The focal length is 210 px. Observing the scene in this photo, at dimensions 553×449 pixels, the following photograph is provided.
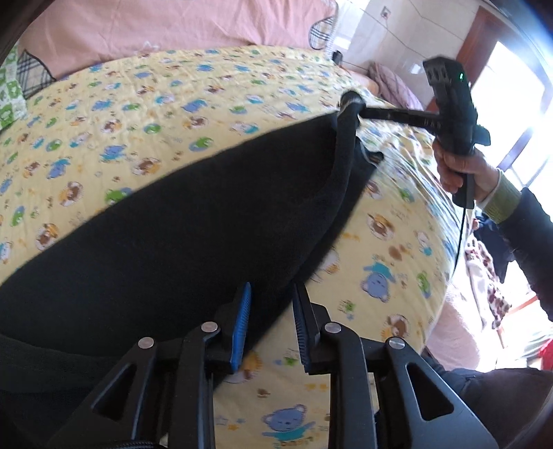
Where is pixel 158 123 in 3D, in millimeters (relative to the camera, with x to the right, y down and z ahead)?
(-145, -139, 219)

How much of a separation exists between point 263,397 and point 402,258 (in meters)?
0.167

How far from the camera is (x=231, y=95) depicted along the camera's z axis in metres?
0.277

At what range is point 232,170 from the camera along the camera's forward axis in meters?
0.176

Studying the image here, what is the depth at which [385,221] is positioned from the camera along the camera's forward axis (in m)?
0.192

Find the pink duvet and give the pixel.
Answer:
(172, 31)

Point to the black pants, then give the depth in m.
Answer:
(166, 221), 0.134 m

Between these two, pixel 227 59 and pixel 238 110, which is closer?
pixel 238 110

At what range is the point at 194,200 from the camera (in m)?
0.150

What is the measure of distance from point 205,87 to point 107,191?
23.2cm

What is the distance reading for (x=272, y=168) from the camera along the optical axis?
0.614 feet

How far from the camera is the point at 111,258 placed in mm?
108

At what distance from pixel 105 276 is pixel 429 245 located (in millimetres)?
299

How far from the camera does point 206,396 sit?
4.4 centimetres

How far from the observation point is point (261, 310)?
0.421ft

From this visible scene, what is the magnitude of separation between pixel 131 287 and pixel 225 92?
1.006 ft

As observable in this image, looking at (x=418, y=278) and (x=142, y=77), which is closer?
(x=418, y=278)

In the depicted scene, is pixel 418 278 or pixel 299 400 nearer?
pixel 299 400

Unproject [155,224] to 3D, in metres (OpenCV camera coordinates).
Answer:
(-0.079, -0.005, 0.130)
